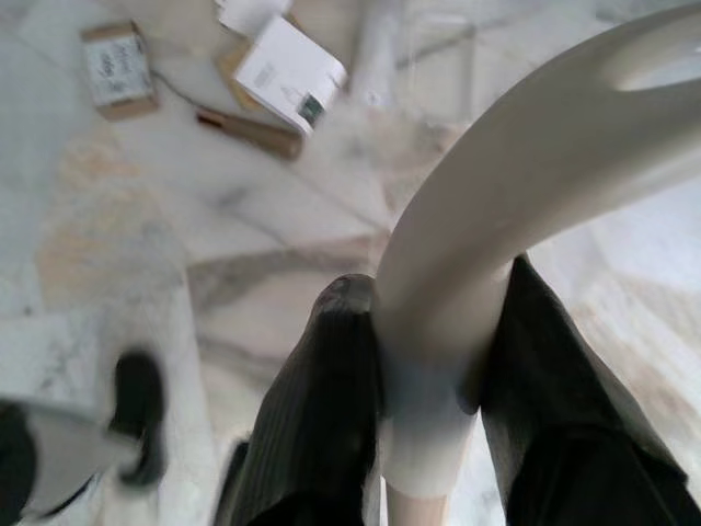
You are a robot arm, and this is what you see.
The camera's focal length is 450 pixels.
Question: Please tell me the depth of point (676,435) as seen from the camera. In centimetres, please.
Answer: 68.2 centimeters

Question: Next, the distance between point (263,212) and point (588,315). In centimetres, please.
Answer: 52.2 centimeters

Question: quick q: point (263,212) farther from cam than point (553,305)?
Answer: yes

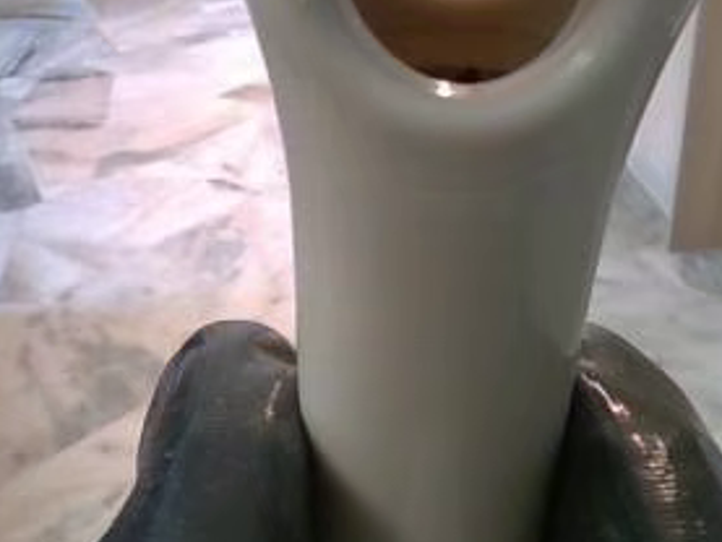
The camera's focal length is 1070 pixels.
Question: Please tell me the depth of point (316,274) as seen from the camera. In centimetres, please.
Answer: 7.3 centimeters

Question: Next, the distance between point (316,439) and point (548,194). In centimetres, please.
Answer: 2.7 centimeters

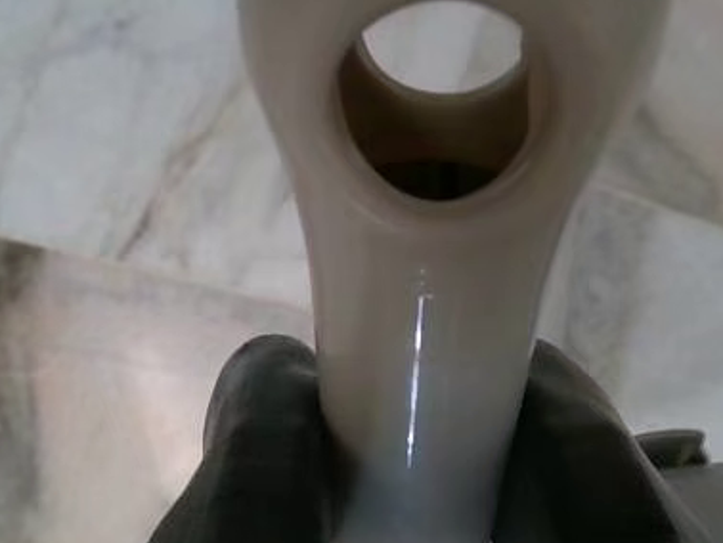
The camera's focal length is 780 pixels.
Question: Please tell me the depth of point (62,536) as seen from the camera. In centimetres, please.
Answer: 61.8 centimeters

Question: Next, the distance between point (140,157) and point (178,280). In centimetres, please.
Answer: 10.0 centimeters

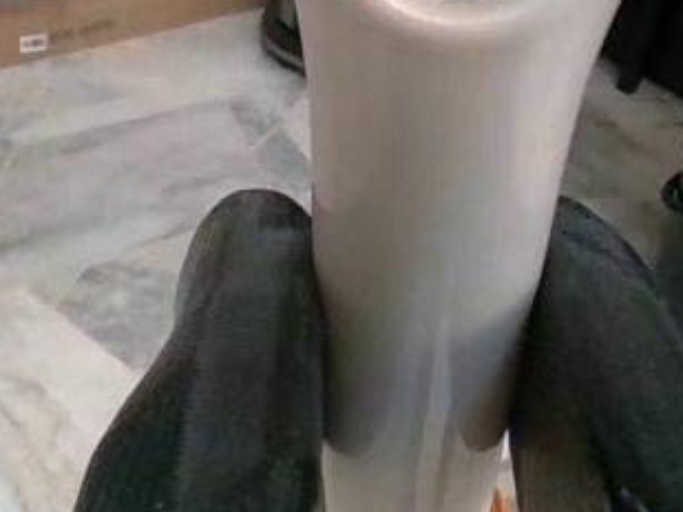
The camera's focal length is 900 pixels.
Question: Please tell me the depth of point (394,446) as seen from the camera. In centimetres, please.
Answer: 8.8 centimeters

Question: Next, the distance between point (38,416) and point (578,1). In centimetres, please.
Answer: 102.8 centimeters

